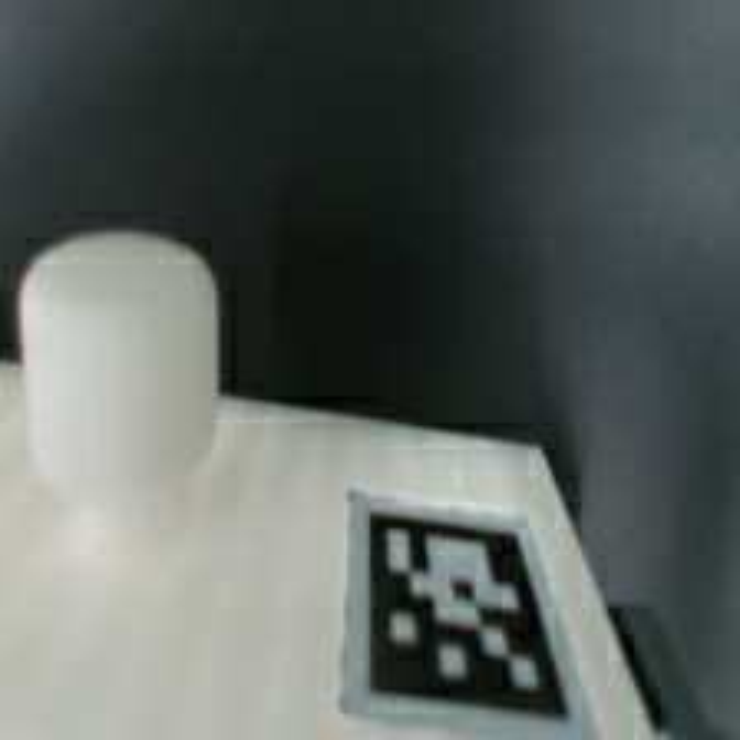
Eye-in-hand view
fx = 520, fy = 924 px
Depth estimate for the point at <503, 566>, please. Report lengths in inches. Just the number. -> 2.6
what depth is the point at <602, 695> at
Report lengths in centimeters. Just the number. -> 5.4
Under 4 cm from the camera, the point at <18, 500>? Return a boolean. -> false
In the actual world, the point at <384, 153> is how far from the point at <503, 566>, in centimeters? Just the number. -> 3.6
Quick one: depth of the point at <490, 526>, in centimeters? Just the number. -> 7.0
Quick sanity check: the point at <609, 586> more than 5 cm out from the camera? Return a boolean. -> true
